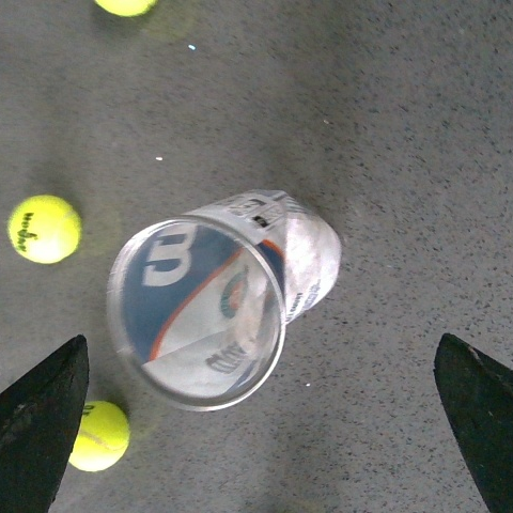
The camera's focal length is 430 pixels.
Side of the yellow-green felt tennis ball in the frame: left.
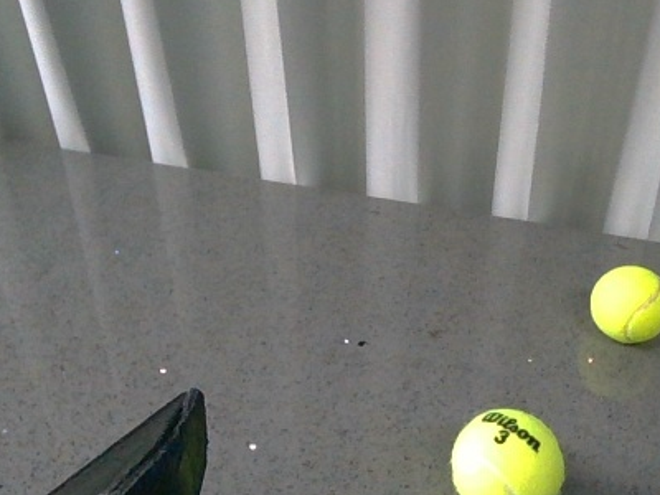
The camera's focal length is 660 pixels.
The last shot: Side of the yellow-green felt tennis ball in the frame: right.
